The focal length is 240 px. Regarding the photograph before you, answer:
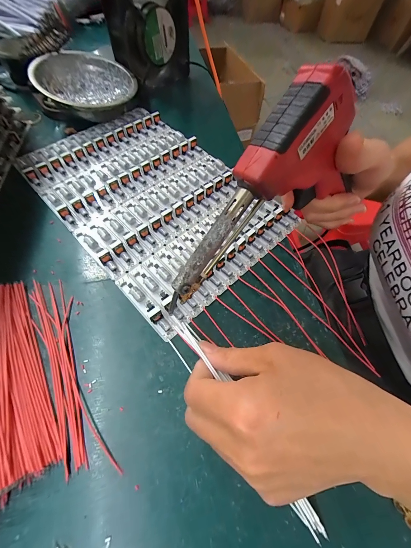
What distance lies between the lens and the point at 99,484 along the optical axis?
149mm

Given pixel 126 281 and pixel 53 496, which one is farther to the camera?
pixel 126 281

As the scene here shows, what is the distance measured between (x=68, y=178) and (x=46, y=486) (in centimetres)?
28.6

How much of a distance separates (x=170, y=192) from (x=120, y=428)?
0.740ft

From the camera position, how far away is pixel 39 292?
0.209 metres

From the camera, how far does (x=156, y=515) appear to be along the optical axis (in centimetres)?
14.4

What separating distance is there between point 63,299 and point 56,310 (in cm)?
1.0

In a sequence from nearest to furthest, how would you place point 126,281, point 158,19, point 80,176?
point 126,281
point 80,176
point 158,19

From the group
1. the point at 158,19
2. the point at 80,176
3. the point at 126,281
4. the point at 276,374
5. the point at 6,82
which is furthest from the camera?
the point at 6,82

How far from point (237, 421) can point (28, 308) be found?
0.633ft

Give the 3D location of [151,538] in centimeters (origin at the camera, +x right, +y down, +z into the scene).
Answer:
(-3.1, 15.5, 13.9)

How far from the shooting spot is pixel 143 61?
1.175 ft

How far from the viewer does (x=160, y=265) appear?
226 millimetres

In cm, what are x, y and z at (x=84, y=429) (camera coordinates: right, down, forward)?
(-8.3, 10.6, 16.3)

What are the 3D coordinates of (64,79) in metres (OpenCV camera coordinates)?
(-0.205, -0.282, 0.345)

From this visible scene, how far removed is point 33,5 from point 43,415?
0.800 metres

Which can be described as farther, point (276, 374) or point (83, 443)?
point (83, 443)

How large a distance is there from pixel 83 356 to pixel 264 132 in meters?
0.206

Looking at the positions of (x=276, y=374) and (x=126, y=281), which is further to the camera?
(x=126, y=281)

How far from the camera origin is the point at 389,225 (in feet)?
0.746

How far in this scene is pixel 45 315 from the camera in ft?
0.653

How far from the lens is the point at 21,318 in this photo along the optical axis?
0.638ft

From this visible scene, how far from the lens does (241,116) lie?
37.92 inches
